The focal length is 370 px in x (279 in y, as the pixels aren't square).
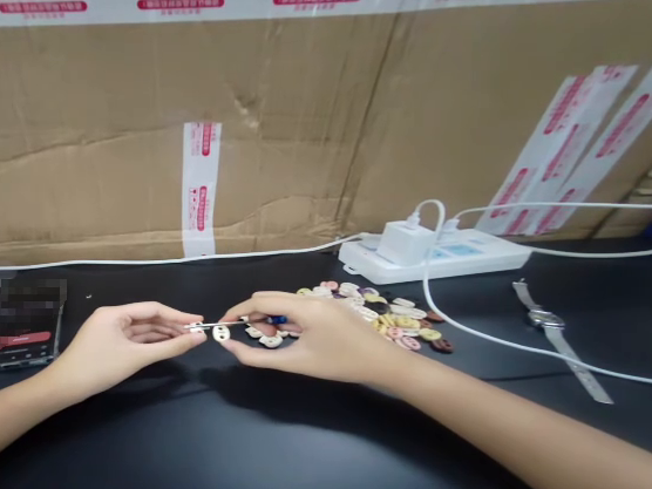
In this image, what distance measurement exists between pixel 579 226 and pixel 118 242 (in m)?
0.664

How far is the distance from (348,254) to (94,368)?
39.2 cm

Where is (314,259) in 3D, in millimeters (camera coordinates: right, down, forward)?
(-18, 27, 586)

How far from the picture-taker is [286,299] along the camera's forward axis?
279mm

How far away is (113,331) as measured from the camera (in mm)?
232

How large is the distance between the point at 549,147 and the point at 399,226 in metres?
0.238

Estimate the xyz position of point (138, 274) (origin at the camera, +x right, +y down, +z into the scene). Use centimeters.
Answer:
(-24.6, 4.9, 46.6)

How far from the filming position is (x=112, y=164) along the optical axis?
425 mm

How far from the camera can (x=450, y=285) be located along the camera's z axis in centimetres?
55.0

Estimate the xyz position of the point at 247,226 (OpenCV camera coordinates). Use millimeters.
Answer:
(-105, -37, 534)

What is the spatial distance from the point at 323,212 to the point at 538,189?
274mm

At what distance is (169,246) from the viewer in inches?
19.45

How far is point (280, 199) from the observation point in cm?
54.0

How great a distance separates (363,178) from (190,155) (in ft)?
0.741

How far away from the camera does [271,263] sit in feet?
1.829

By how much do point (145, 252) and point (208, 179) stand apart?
155 millimetres

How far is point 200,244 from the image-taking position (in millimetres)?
511

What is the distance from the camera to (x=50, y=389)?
0.189 metres
